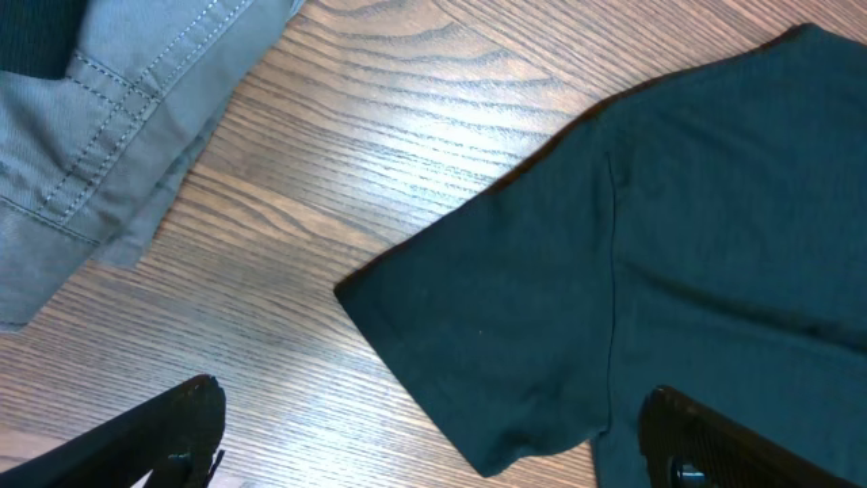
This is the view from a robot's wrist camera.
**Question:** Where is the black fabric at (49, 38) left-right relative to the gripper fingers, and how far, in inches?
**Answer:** 4.8 in to the left

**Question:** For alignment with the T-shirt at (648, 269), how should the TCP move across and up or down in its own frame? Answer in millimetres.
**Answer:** 141 mm to the right / 69 mm down

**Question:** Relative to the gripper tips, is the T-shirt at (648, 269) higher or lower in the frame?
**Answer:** higher

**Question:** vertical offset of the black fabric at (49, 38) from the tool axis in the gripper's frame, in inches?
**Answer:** 2.8 in up

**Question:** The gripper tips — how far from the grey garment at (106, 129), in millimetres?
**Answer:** 154 mm

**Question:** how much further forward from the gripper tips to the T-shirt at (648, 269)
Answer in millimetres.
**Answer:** 182 mm

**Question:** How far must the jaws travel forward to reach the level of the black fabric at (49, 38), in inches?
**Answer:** 3.3 in

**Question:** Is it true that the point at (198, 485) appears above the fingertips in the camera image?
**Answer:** no

